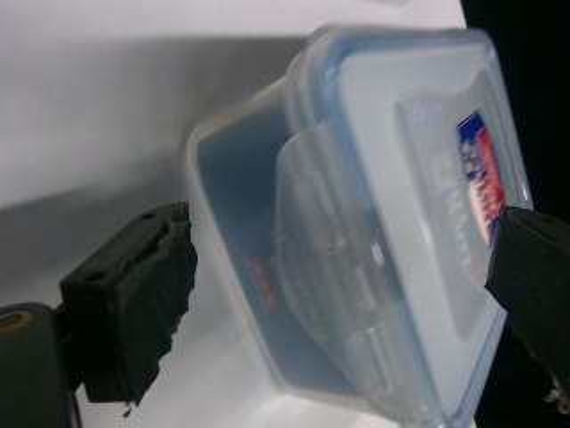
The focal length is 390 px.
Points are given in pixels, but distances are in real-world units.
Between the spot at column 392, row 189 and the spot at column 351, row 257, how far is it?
~0.023 m.

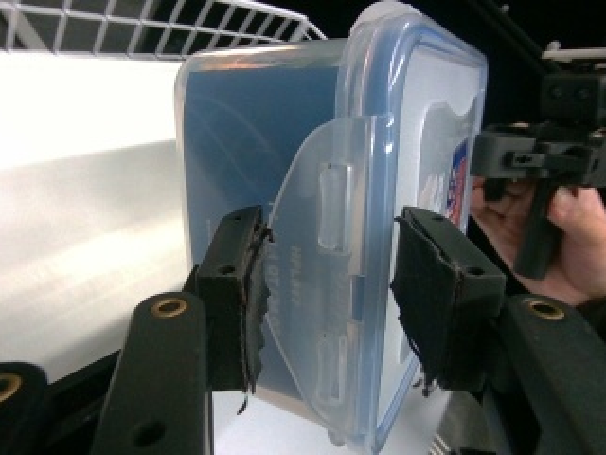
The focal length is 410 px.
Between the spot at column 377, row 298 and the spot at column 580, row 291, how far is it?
~0.285 m.

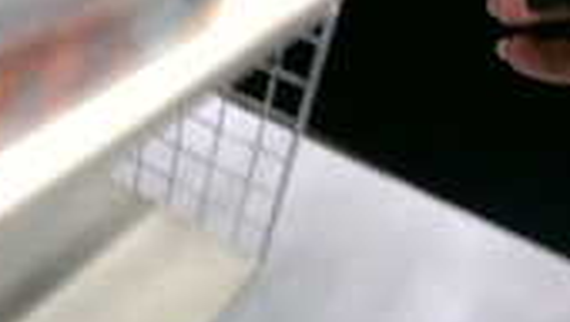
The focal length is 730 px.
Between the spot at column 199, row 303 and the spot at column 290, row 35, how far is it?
~0.175 m.

